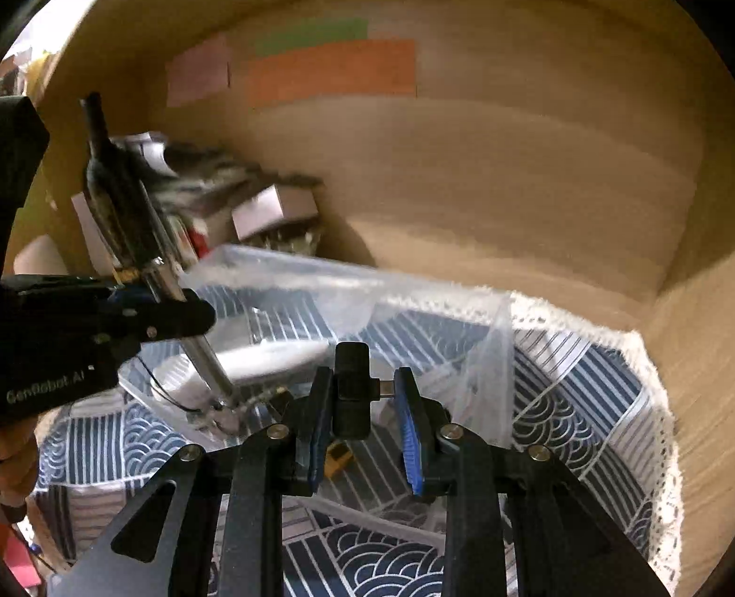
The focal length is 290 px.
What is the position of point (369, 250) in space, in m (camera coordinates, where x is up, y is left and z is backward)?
(0.059, -0.002, -0.351)

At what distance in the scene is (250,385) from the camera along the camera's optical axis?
19.8cm

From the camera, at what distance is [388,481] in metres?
0.160

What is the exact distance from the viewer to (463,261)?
31.2cm

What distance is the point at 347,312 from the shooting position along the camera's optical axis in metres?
0.282

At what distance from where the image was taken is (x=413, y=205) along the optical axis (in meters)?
0.297

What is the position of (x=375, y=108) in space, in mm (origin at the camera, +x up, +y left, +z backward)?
(189, -9, -245)

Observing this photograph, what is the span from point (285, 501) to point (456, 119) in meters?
0.334

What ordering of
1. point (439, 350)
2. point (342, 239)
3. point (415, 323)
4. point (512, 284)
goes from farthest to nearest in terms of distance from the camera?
point (342, 239), point (512, 284), point (415, 323), point (439, 350)

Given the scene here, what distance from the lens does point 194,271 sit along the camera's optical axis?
223 millimetres

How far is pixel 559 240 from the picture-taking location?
0.819ft

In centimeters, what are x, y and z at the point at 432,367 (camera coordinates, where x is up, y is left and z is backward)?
(-5.7, -5.4, -23.3)

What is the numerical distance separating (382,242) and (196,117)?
33.5 cm

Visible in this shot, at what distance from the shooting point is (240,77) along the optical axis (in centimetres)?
25.7

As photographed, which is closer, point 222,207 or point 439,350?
point 439,350

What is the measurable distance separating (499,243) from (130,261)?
420mm

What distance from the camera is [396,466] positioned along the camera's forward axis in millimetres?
168

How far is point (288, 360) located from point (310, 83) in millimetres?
280

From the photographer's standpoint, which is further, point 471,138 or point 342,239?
point 342,239

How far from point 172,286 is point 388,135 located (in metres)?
0.240

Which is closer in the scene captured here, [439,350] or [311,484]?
[311,484]

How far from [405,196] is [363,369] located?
225 mm

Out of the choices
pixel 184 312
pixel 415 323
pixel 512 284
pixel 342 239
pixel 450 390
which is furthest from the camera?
pixel 342 239
